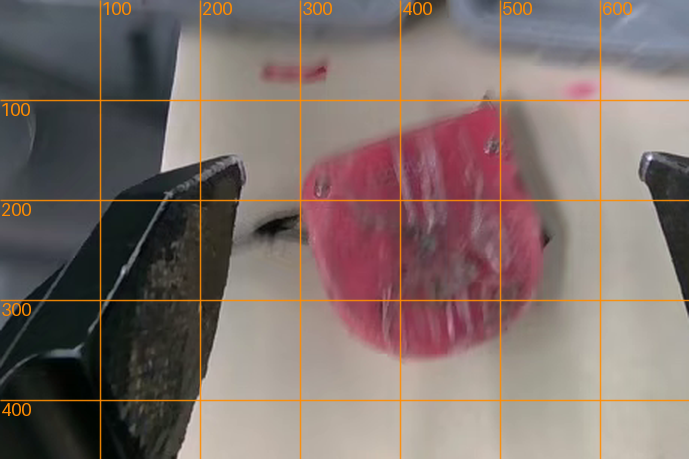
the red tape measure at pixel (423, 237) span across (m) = 0.06
